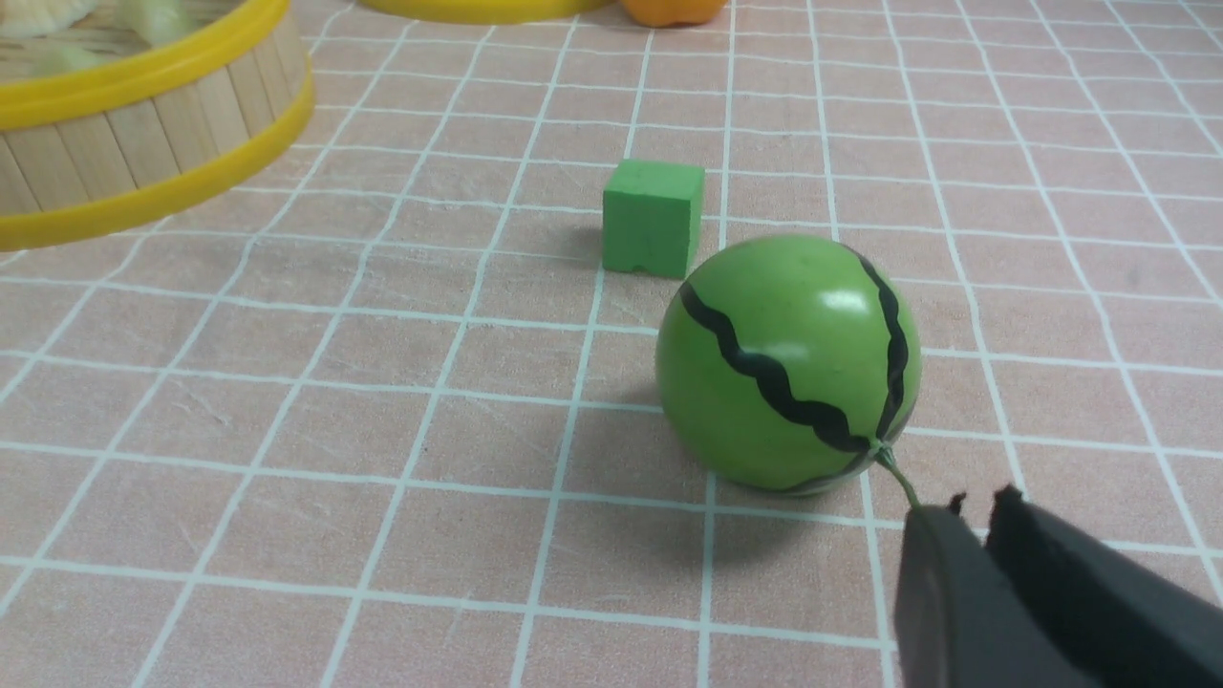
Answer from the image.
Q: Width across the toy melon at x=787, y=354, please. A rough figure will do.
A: 7 cm
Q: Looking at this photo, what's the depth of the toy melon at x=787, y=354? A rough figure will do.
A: 22 cm
